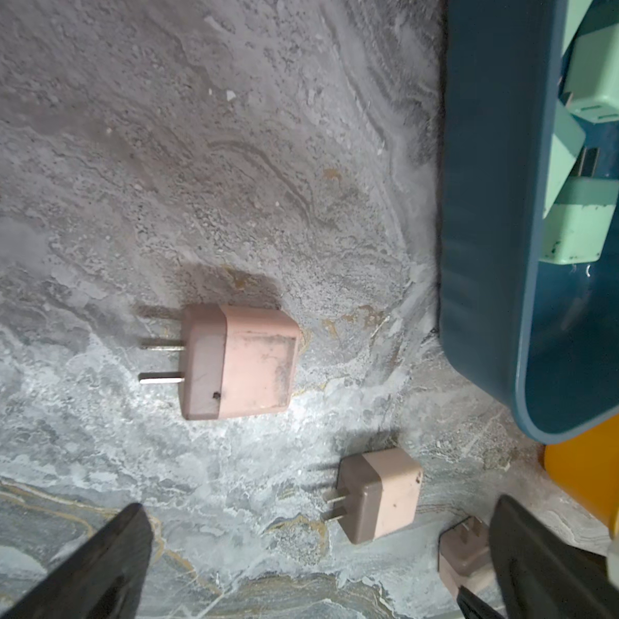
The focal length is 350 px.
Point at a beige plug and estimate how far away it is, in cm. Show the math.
Position in the image: (377, 488)
Edges: (330, 504), (420, 487)
Size in the image = √((420 - 330)² + (504 - 487)²) = 92 px
Physical size ≈ 5.4 cm
Depth = focal length · physical size / size in the image = 350 · 5.4 / 92 = 20.5 cm
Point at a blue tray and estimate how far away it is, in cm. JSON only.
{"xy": [570, 338], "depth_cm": 24.2}
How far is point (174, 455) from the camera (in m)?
0.165
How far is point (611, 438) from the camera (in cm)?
25.0
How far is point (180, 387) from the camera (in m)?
0.153
